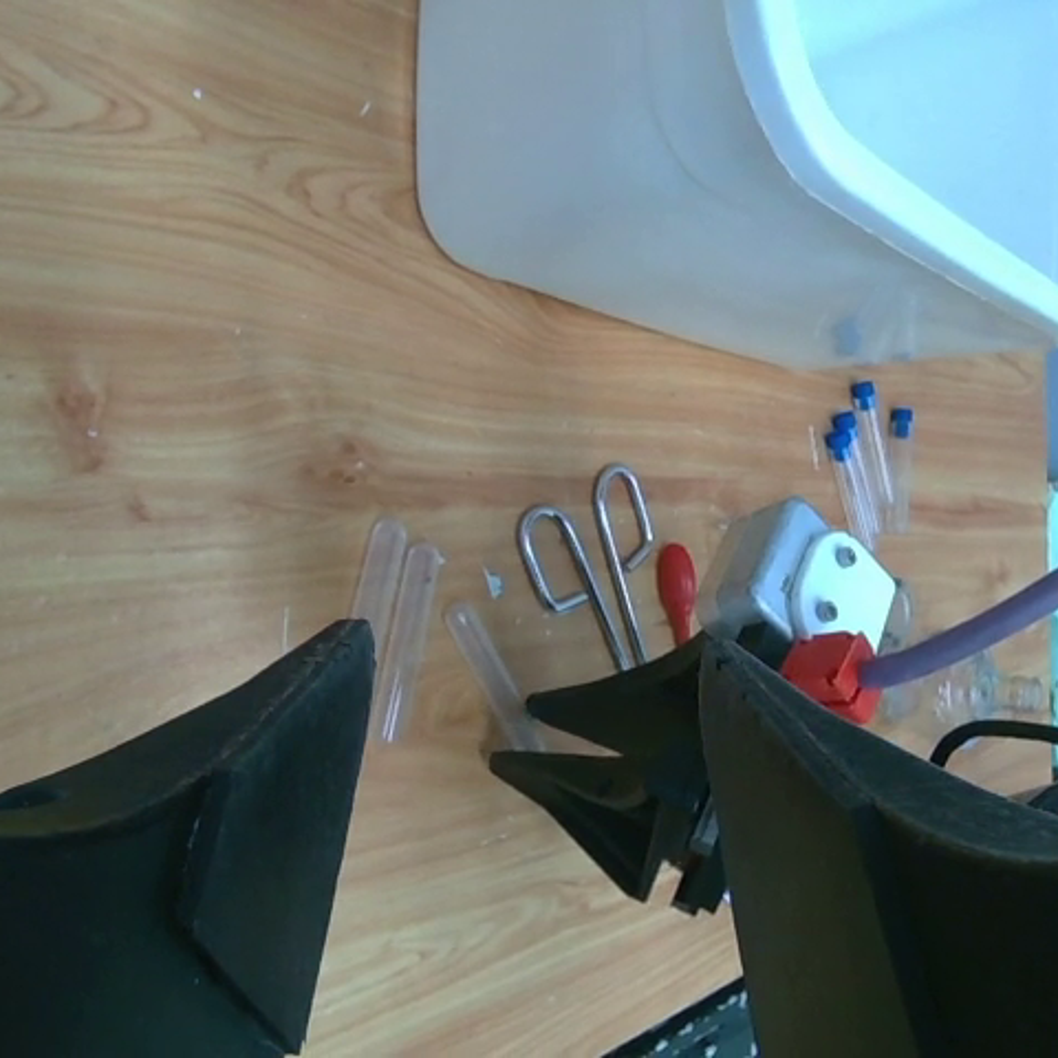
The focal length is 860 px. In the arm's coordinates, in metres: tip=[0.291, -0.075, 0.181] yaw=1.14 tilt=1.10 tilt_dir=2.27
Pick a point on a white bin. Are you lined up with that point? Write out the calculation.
White bin: pixel (790, 181)
Spot straight below the gripper: (201, 614)
Gap right in the picture ≈ 0.094 m
Gap up in the picture ≈ 0.118 m
Picture right, in the arm's axes = (cos(yaw), sin(yaw)) = (cos(1.14), sin(1.14)) = (0.418, 0.909)
Picture up, in the arm's axes = (-sin(yaw), cos(yaw)) = (-0.909, 0.418)
Move = gap right × picture right + gap up × picture up = 0.094 × (0.418, 0.909) + 0.118 × (-0.909, 0.418) = (-0.068, 0.135) m
New position = tip + move = (0.291, -0.075) + (-0.068, 0.135) = (0.223, 0.060) m
Distance to move = √((-0.068)² + 0.135²) = 0.151 m
Lined up (within 0.02 m)? 0.151 ≥ 0.02, so no
